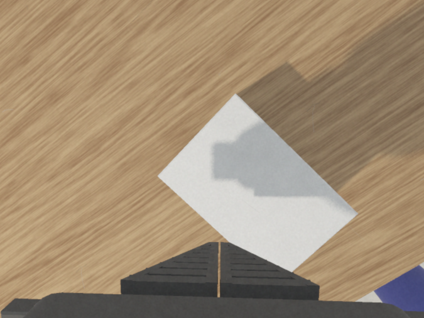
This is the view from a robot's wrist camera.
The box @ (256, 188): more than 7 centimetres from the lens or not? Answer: yes
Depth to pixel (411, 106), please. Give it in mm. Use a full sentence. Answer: In this image, the depth of pixel (411, 106) is roughly 236 millimetres.
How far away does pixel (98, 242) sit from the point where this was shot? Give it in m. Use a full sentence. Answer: Pixel (98, 242) has a depth from the camera of 0.268 metres.
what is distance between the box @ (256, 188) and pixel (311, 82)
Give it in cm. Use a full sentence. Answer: The actual distance between the box @ (256, 188) and pixel (311, 82) is close to 11.6 centimetres.
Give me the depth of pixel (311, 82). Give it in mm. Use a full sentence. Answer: Measured from the camera, pixel (311, 82) is 236 millimetres away.
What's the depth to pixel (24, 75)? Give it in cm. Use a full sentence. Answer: In this image, the depth of pixel (24, 75) is roughly 24.5 centimetres.
